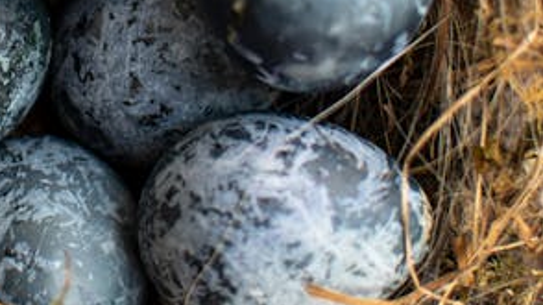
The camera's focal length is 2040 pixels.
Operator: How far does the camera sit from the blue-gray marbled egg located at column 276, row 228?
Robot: The picture puts the blue-gray marbled egg located at column 276, row 228 at a depth of 23.0 cm.
